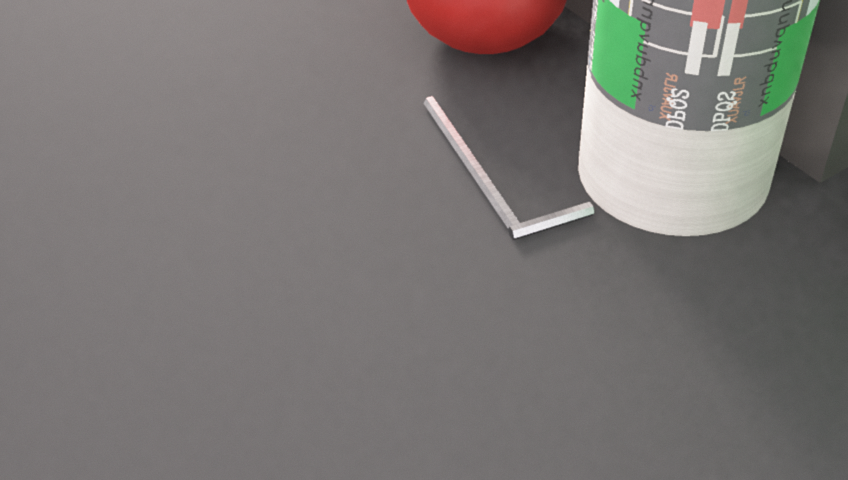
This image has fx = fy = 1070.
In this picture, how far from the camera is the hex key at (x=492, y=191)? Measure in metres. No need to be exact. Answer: 0.33
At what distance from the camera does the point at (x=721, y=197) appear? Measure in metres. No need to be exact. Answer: 0.31
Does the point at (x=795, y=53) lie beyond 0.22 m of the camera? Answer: yes
